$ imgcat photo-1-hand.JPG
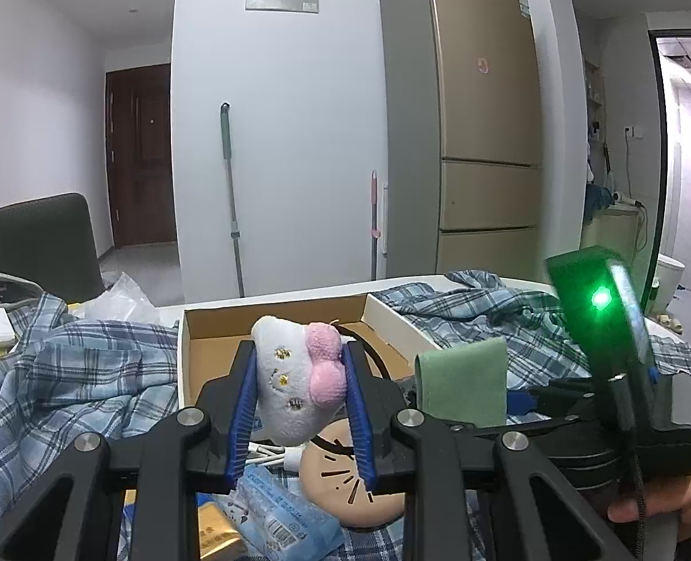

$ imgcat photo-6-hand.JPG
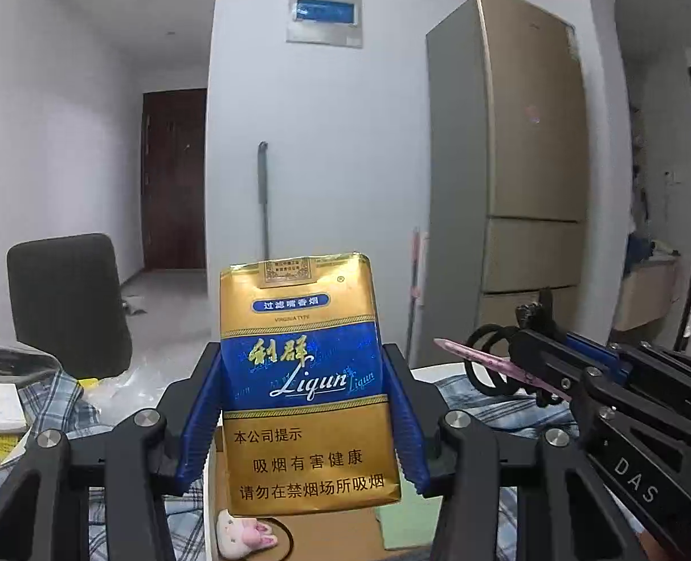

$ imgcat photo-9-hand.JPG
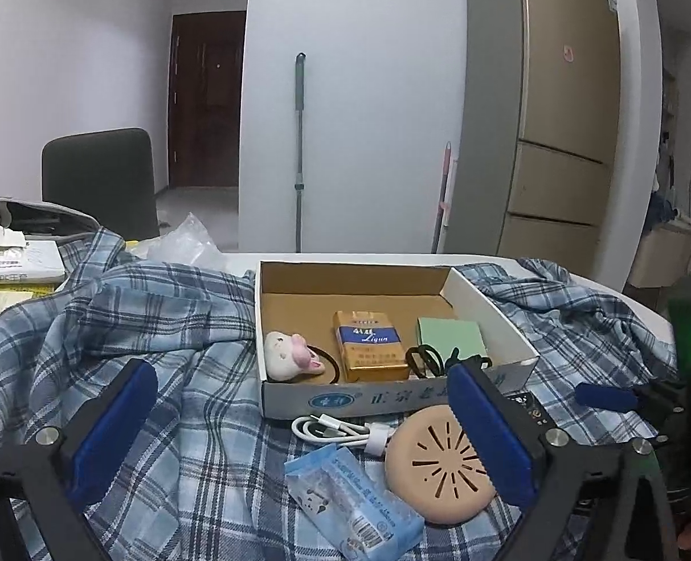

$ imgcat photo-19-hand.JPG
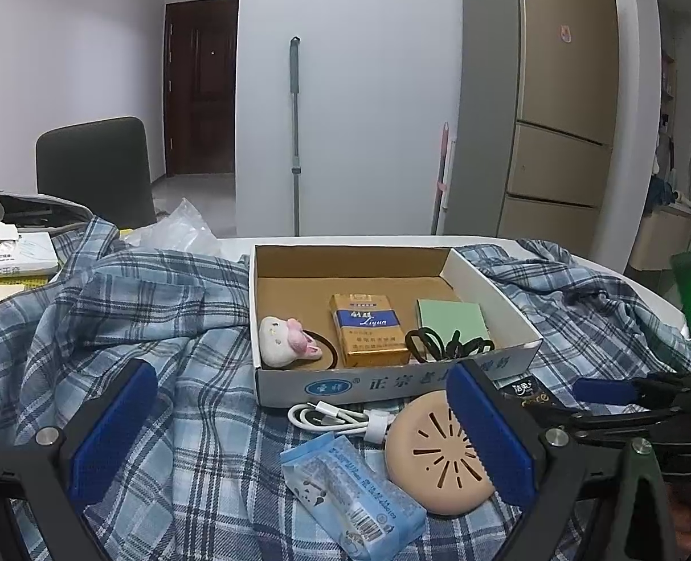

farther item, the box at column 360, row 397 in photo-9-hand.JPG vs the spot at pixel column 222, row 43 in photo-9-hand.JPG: The spot at pixel column 222, row 43 in photo-9-hand.JPG.
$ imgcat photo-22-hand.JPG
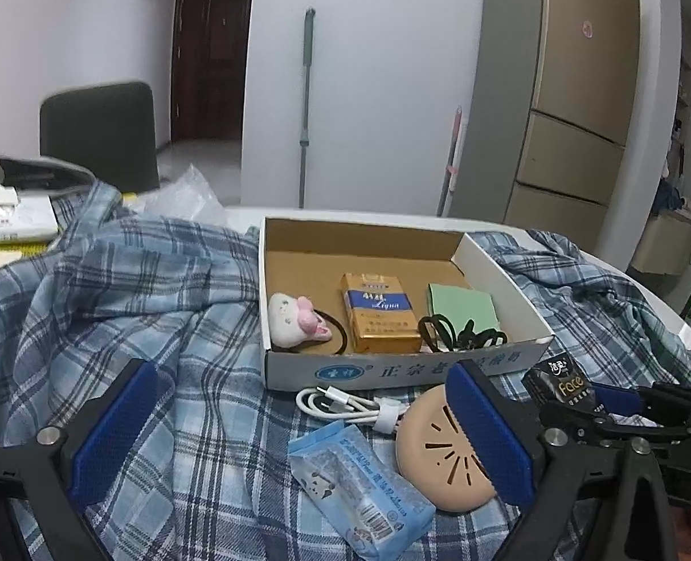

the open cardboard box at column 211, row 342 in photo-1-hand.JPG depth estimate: 383mm.
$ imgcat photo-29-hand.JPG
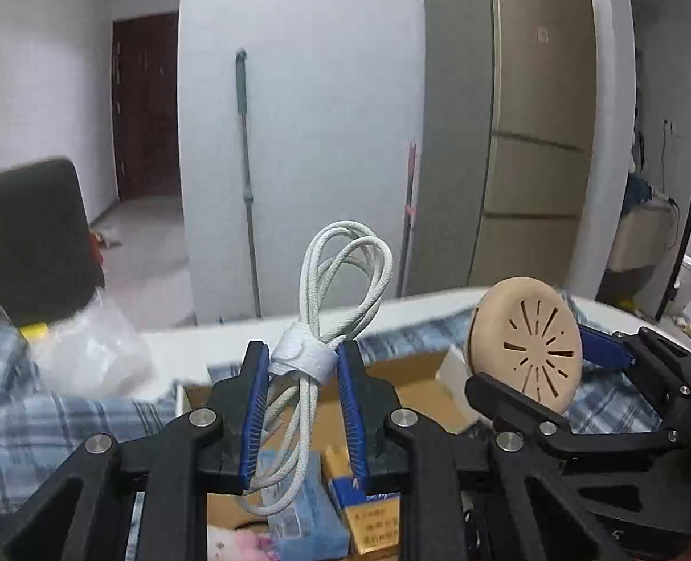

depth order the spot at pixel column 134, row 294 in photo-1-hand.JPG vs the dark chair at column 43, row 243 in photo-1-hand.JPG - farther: The dark chair at column 43, row 243 in photo-1-hand.JPG.
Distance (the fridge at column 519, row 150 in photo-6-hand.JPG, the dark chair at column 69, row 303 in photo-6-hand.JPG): 1451mm.
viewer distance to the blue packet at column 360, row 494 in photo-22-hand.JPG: 148mm.
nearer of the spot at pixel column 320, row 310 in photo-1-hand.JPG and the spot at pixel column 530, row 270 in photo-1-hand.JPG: The spot at pixel column 320, row 310 in photo-1-hand.JPG.
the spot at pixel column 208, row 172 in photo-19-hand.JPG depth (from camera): 3804mm.
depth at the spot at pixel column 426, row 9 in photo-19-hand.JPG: 1128mm.
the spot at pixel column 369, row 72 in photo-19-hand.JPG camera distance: 1244mm.
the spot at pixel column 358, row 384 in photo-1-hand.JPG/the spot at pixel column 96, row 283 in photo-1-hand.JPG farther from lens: The spot at pixel column 96, row 283 in photo-1-hand.JPG.
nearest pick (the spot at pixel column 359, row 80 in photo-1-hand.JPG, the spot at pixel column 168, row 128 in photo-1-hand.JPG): The spot at pixel column 359, row 80 in photo-1-hand.JPG.
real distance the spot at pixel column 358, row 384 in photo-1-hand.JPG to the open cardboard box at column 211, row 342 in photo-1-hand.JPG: 330mm.
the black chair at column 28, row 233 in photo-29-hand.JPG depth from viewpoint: 581mm.
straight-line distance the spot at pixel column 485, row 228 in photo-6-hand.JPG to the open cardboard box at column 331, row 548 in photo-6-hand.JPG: 1038mm.
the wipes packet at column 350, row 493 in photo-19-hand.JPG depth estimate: 155mm.
